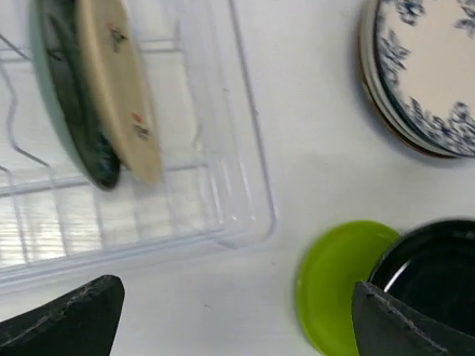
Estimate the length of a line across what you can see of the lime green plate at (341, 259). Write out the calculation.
Actual size ≈ 13.7 cm
Edges: (319, 351), (358, 221)
Size in pixels = √((358 - 319)² + (351 - 221)²) = 136 px
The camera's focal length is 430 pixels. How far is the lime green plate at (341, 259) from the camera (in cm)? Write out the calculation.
Distance from the camera = focal length × actual size / size in pixels = 430 × 13.7 / 136 = 43.3 cm
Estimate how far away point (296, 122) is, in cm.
43.3
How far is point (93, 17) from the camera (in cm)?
23.4
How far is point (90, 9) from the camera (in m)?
0.233
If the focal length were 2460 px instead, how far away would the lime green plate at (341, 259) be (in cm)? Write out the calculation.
Distance from the camera = focal length × actual size / size in pixels = 2460 × 13.7 / 136 = 247.8 cm
